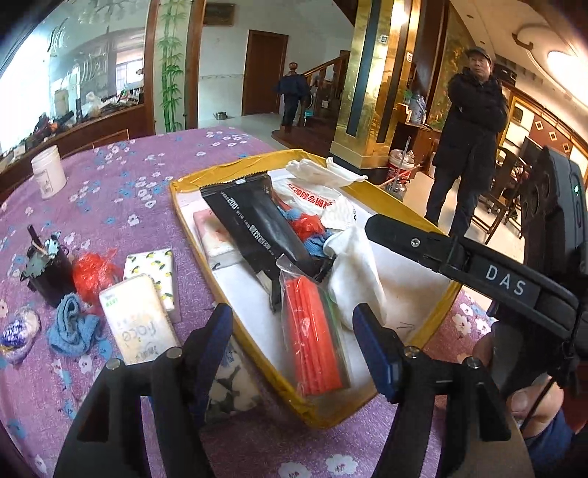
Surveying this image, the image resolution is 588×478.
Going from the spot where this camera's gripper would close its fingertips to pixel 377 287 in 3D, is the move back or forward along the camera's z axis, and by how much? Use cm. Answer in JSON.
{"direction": "forward", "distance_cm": 3.2}

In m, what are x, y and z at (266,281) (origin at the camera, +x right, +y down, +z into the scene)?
(-0.023, 0.030, 0.198)

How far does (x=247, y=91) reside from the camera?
155.16 inches

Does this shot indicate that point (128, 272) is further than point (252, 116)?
No

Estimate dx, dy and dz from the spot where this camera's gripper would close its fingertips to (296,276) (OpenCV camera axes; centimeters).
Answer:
(0.3, -1.4, 3.2)

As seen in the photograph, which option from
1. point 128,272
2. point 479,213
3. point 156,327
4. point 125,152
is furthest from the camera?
point 479,213

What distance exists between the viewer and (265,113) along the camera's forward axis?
451.4 centimetres

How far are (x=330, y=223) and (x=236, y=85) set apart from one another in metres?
5.004

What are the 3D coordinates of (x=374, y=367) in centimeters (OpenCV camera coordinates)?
(3.3, 4.9, 7.8)

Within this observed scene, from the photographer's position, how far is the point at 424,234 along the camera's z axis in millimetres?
115

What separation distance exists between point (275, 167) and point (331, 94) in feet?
11.486

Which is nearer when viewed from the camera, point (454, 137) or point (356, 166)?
point (454, 137)

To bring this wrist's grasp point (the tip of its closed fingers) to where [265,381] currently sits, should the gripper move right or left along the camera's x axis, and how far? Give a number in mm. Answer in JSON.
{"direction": "left", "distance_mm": 20}

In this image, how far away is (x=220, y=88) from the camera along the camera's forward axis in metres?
3.590

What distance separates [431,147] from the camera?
2672 millimetres

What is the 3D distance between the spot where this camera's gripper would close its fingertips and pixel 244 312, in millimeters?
71

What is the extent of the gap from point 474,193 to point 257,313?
1.625 meters

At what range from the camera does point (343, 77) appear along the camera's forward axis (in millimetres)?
2755

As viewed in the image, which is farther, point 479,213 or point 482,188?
point 479,213

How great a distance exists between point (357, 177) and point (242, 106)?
502.4cm

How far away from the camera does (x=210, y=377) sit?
0.245 ft

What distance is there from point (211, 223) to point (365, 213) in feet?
0.674

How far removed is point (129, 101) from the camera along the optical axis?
2.444 feet

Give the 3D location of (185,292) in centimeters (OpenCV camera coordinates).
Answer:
(-10.1, 4.2, 19.4)

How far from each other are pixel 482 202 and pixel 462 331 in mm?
3551

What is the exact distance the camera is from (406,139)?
81.73 inches

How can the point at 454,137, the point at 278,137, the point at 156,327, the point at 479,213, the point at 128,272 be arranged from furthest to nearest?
the point at 278,137 → the point at 479,213 → the point at 454,137 → the point at 128,272 → the point at 156,327
